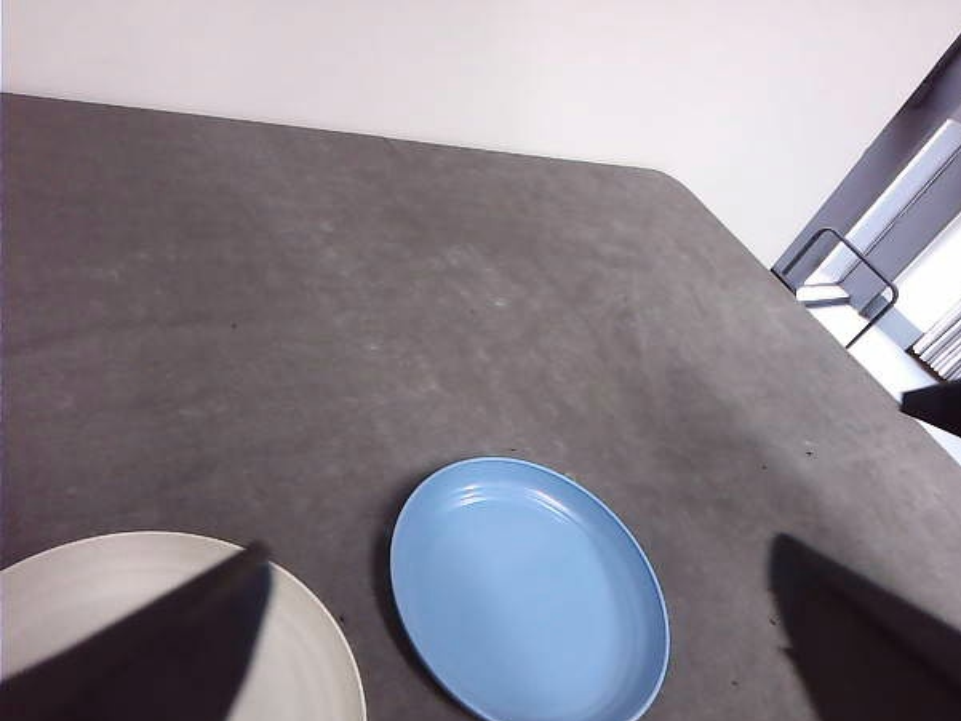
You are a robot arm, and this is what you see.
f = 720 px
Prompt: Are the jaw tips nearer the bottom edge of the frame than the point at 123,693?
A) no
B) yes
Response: A)

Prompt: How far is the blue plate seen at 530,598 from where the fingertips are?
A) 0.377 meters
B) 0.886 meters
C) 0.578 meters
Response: A)

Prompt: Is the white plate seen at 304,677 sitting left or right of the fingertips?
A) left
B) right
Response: A)

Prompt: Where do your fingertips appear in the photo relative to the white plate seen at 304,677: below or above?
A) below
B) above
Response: B)

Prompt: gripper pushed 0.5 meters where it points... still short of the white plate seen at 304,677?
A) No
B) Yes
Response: A)

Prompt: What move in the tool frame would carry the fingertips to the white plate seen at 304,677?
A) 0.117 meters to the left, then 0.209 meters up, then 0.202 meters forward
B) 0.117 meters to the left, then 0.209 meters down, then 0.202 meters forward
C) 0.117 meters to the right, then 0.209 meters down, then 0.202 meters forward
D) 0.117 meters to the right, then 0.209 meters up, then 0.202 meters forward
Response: B)

